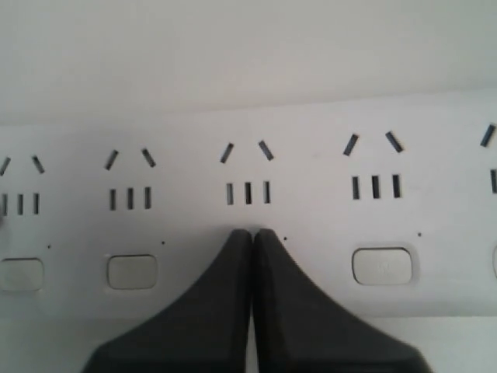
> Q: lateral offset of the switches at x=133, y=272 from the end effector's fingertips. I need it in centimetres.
left: 3.9 centimetres
